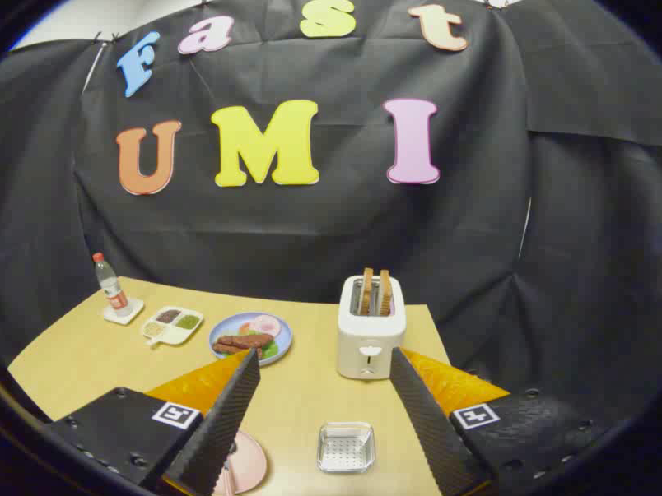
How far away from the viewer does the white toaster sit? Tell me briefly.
Measured from the camera, the white toaster is 15.6 inches away.
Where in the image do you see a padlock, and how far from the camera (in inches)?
I'd need a view that shows the padlock, and this one doesn't.
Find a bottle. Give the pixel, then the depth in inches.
(110, 286), 21.9 inches
